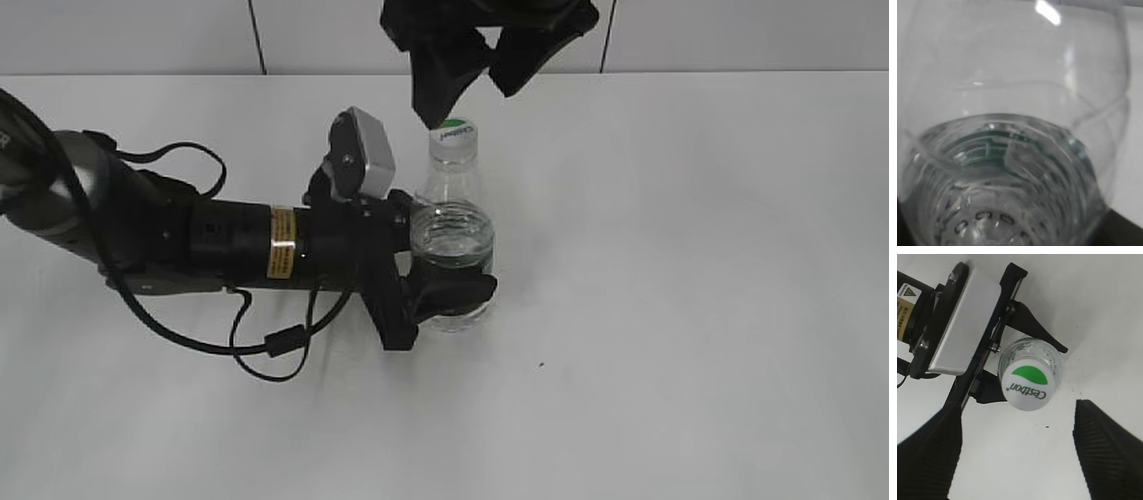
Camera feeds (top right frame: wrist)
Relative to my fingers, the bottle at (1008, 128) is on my right.
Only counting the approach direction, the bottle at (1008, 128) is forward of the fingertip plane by 9.2 centimetres.
